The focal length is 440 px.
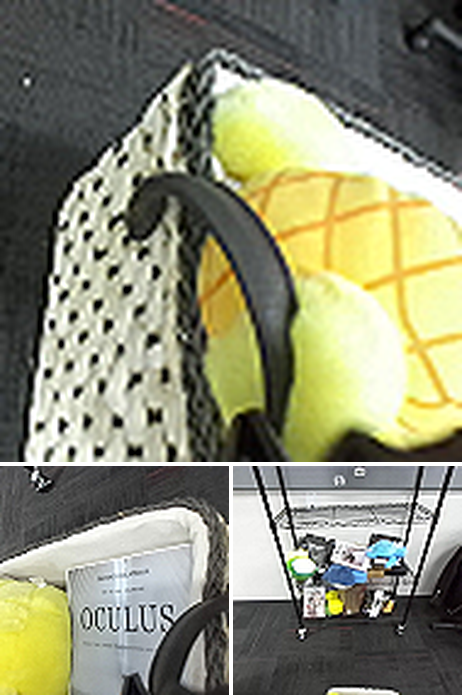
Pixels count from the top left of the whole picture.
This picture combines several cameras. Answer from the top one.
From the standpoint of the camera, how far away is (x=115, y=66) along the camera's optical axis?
59.9 cm

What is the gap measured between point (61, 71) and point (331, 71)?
0.600m

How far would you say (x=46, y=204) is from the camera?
507 millimetres

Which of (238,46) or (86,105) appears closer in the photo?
(86,105)

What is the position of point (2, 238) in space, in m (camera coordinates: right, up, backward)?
(-0.252, -0.008, -0.468)

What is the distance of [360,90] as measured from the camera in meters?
1.015

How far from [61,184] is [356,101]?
712 mm

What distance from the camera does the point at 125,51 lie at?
61.4 centimetres

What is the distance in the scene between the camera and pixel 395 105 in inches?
43.62

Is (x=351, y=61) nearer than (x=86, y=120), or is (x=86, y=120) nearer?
(x=86, y=120)

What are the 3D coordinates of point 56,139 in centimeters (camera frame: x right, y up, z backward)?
(-21.3, 11.1, -52.8)

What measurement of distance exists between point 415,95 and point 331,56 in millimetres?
348

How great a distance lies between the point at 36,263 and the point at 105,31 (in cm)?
33.1

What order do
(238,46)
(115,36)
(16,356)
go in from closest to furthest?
1. (16,356)
2. (115,36)
3. (238,46)

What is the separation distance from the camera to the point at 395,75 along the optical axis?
113.0cm

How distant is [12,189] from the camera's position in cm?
48.3

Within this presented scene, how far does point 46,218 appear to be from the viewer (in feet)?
1.654
